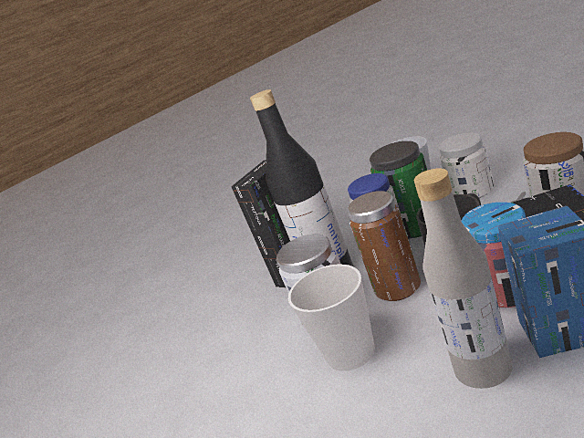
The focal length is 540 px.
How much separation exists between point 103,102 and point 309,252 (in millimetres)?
2322

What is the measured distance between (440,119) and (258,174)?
25.37 inches

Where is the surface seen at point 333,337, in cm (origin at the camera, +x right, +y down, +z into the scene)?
(4.7, 13.4, 60.9)

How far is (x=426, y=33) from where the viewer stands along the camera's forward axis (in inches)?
87.03

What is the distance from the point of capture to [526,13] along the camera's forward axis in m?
1.90

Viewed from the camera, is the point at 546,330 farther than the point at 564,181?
No

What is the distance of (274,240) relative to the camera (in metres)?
0.81

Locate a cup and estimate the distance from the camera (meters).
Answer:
(338, 321), 0.597 meters

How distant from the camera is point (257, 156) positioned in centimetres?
153.5

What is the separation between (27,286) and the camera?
50.03 inches

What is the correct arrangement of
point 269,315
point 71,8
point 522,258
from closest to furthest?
point 522,258 < point 269,315 < point 71,8

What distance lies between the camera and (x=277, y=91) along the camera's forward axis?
2.24 meters

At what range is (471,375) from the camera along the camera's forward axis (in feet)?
1.79

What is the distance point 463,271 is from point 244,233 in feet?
2.17

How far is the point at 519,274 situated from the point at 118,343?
2.117 feet

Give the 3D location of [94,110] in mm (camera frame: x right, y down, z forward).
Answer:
(-985, -539, 2679)

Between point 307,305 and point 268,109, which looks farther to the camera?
point 268,109

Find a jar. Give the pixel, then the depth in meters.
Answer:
(466, 164), 0.854 meters

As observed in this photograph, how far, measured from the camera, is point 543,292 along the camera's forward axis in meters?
0.52
